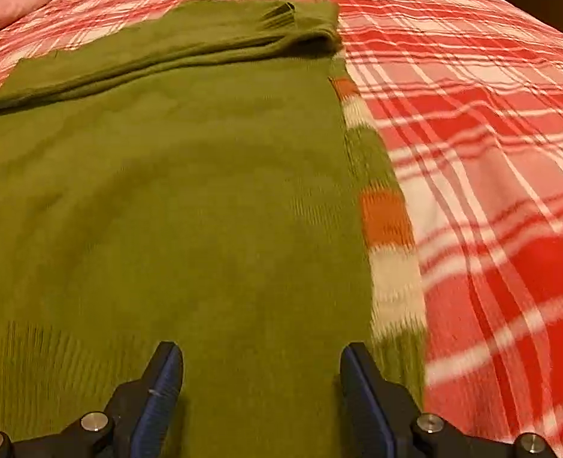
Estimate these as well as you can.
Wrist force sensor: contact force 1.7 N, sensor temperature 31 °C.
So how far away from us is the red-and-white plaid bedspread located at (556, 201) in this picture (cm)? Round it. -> About 15 cm.
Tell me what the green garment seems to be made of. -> It seems to be made of knitted fabric.
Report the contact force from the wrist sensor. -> 1.7 N.
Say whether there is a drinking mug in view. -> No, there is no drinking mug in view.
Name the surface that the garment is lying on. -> A red-and-white plaid cloth.
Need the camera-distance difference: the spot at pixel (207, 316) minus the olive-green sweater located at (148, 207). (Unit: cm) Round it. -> About -4 cm.
